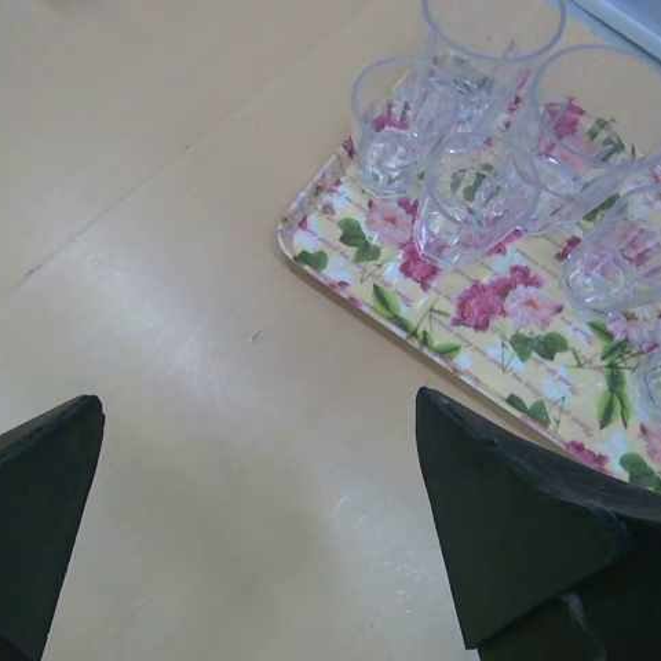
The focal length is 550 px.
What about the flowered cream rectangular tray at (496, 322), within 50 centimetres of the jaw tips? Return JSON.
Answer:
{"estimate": true}
